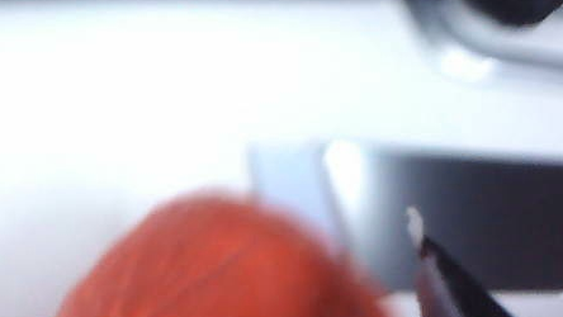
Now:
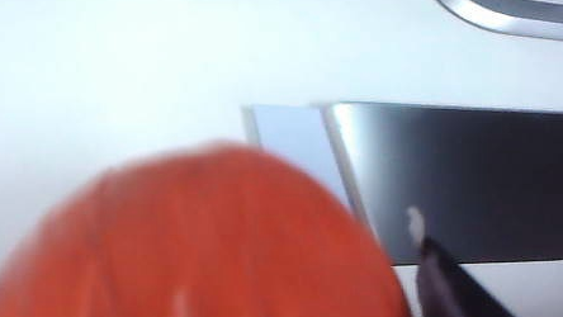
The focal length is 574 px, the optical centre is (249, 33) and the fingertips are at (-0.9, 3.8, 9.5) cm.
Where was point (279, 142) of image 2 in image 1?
[276, 181]
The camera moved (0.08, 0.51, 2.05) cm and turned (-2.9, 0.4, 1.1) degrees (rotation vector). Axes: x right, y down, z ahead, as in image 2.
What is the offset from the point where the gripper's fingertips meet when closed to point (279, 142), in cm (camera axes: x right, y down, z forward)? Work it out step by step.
In image 1: (276, 181)
Lens distortion: small
Without the rotation = (276, 181) rotated by (2.9, -0.4, -1.1) degrees = (274, 150)
Parallax in y = 150 - 142 = 8 px, too small to triangulate
Depth by eye ~ 18.8 cm
Right of the camera = (x - centre x) * depth / focal length = (279 - 249) * 18.8 / 574 = 1.0 cm
Down from the camera = (y - centre y) * depth / focal length = (142 - 33) * 18.8 / 574 = 3.6 cm
Offset = (right, down, depth) - fingertips = (1.0, 3.6, 18.8) - (-0.9, 3.8, 9.5) = (1.9, -0.2, 9.3) cm
Between the fingers? no
